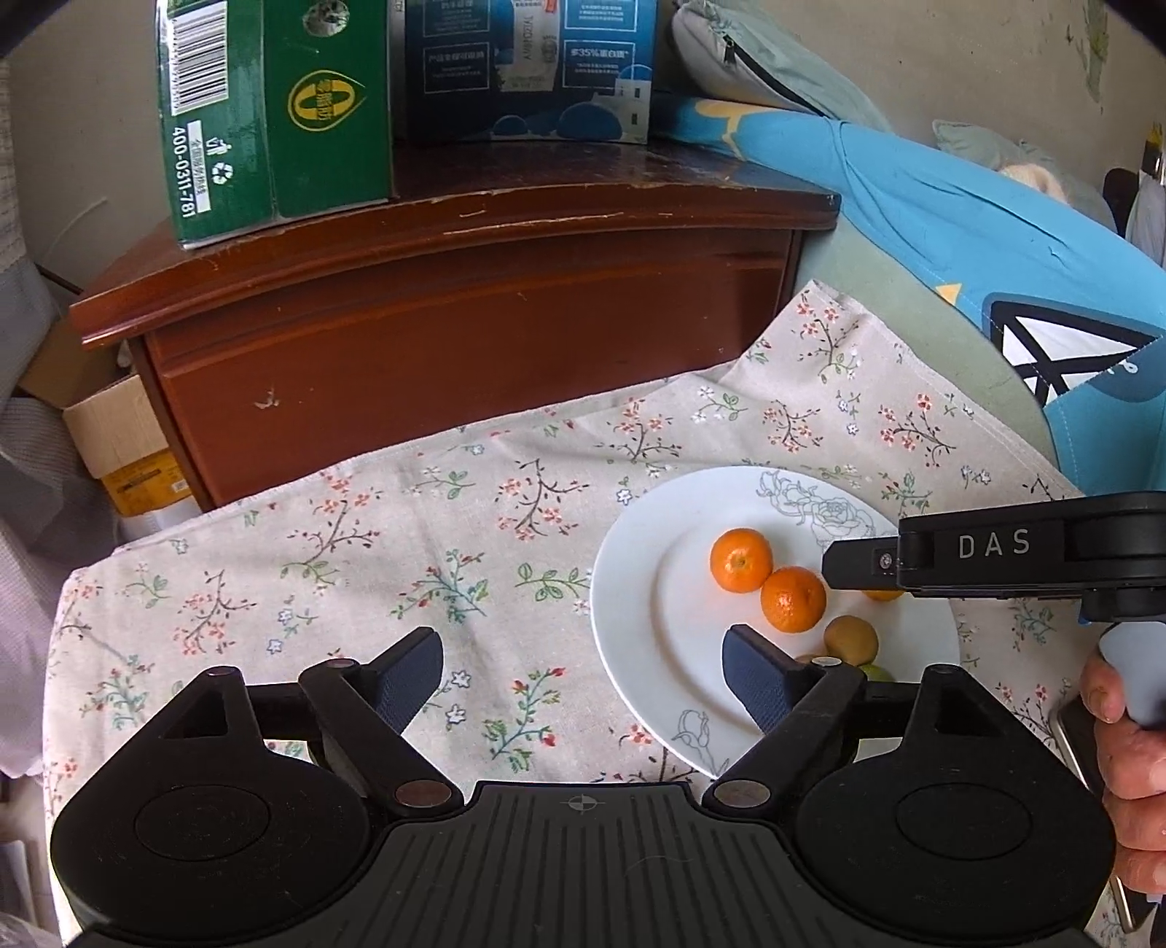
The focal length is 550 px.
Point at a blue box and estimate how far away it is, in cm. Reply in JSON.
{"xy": [503, 71], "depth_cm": 37.9}
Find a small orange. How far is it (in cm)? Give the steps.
Location: (742, 558)
Edges: (741, 528), (741, 592)
Size in pixels = 592 - 528 = 64 px
Actual size ≈ 3.3 cm
Depth = focal length × actual size / size in pixels = 550 × 3.3 / 64 = 28.4 cm
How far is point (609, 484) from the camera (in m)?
0.322
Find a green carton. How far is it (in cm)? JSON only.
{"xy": [273, 93], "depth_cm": 16.0}
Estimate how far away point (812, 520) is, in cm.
31.1
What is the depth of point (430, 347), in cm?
30.0
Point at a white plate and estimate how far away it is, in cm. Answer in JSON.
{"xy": [662, 617], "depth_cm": 26.1}
